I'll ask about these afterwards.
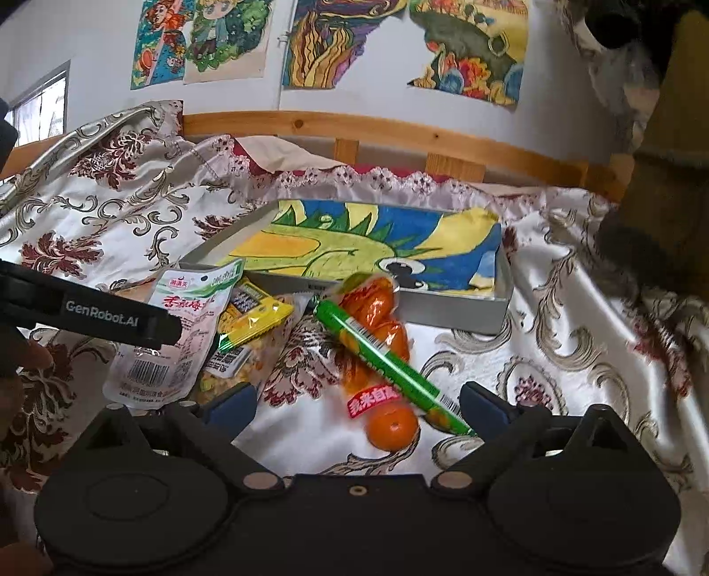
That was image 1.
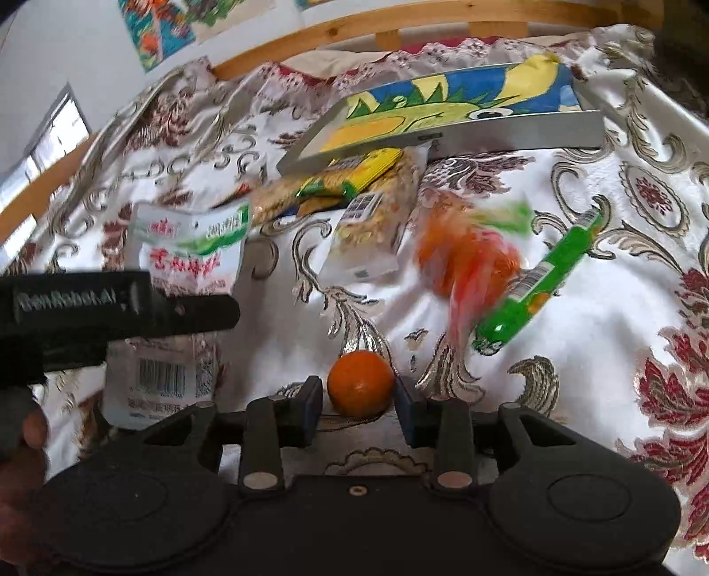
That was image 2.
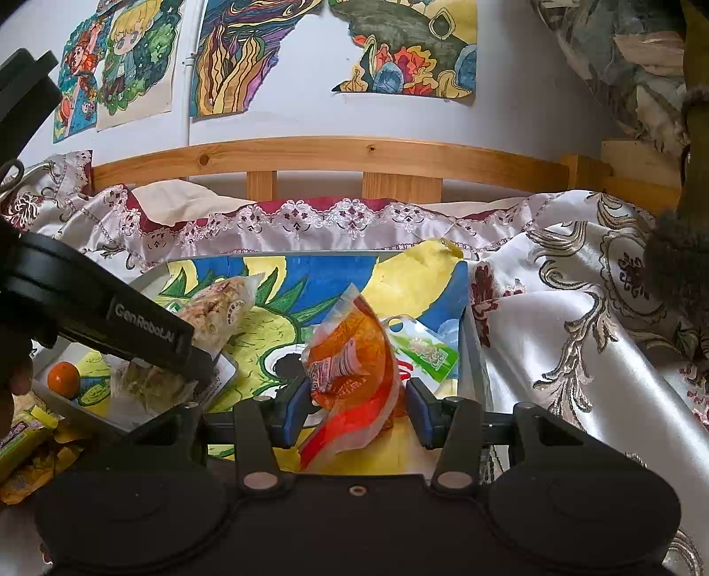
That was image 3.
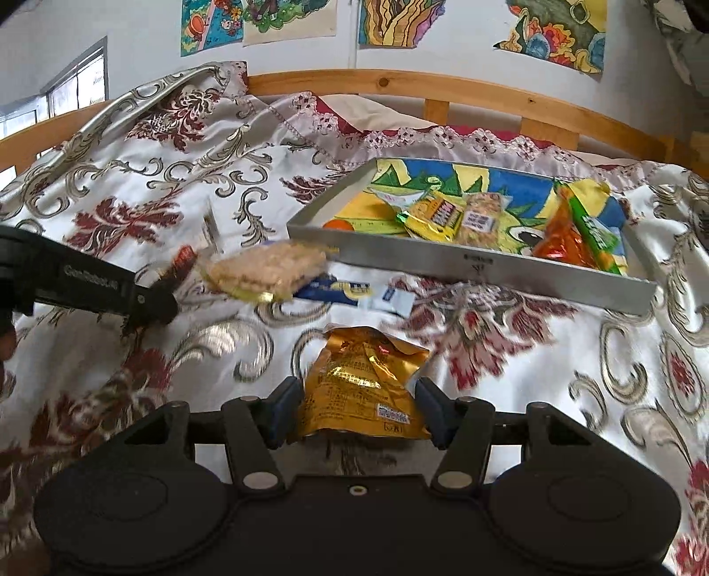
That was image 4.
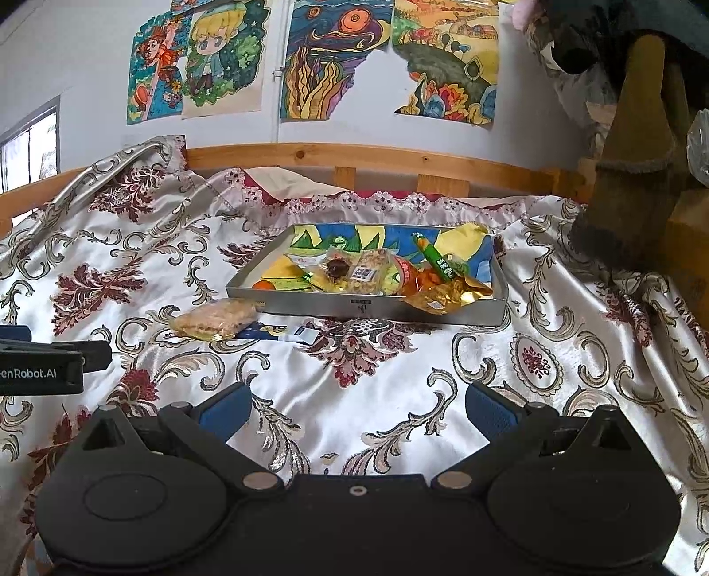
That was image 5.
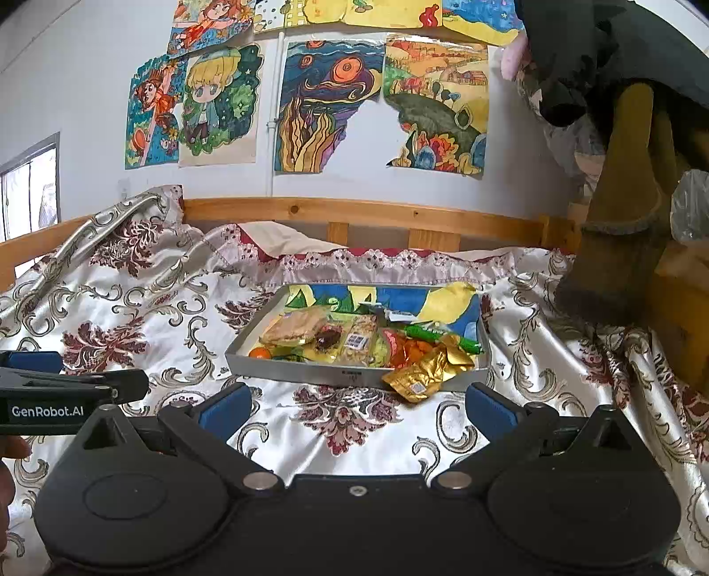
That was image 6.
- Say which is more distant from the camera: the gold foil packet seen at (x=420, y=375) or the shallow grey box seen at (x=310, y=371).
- The shallow grey box.
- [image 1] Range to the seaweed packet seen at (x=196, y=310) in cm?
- About 26 cm.
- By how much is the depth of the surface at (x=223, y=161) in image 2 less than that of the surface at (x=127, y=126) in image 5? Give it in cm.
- 32 cm.
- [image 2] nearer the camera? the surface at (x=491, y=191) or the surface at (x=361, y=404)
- The surface at (x=361, y=404).
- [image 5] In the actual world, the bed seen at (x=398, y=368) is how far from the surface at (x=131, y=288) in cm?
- About 35 cm.
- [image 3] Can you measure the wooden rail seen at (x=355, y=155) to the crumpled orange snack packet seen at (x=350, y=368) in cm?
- About 40 cm.
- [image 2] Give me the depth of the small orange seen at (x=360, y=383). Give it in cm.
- About 13 cm.
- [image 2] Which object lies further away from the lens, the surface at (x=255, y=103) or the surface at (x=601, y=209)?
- The surface at (x=255, y=103).
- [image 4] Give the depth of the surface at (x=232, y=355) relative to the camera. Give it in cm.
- About 19 cm.
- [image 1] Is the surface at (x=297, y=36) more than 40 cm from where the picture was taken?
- Yes.
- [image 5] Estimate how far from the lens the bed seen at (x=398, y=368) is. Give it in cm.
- About 30 cm.
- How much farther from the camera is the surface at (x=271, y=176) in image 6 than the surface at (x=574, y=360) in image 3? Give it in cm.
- 63 cm.
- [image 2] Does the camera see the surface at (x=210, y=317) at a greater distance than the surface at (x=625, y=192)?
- No.
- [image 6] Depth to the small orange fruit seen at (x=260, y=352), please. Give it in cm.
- About 44 cm.
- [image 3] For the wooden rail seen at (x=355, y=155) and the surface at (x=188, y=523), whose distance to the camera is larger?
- The wooden rail seen at (x=355, y=155).
